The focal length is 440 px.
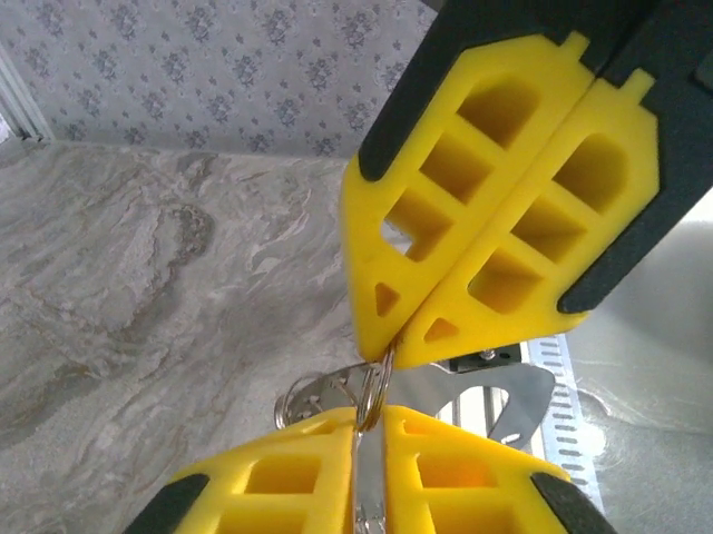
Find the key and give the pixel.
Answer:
[515, 395]

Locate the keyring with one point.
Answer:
(375, 387)

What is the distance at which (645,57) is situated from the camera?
65mm

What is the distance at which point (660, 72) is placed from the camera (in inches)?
2.59

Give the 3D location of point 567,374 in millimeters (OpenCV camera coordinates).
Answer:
(199, 103, 421)

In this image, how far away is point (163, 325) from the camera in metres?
0.460

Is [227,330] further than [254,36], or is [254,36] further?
[254,36]

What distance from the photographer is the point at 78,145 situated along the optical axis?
0.703m

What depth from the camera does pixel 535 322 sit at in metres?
0.080

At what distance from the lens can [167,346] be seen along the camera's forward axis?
44.2 cm

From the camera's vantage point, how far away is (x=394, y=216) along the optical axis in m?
0.088

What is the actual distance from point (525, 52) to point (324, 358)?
0.391 m

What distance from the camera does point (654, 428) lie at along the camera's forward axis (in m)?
0.382

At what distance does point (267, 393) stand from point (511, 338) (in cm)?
36.1

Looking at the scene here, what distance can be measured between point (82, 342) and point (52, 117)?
548 millimetres

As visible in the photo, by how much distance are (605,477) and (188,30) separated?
29.51 inches

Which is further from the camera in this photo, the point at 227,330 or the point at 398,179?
the point at 227,330

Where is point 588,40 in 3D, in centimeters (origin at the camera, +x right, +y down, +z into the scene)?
(3.5, -3.5, 6.7)

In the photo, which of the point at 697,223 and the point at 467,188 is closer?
the point at 467,188
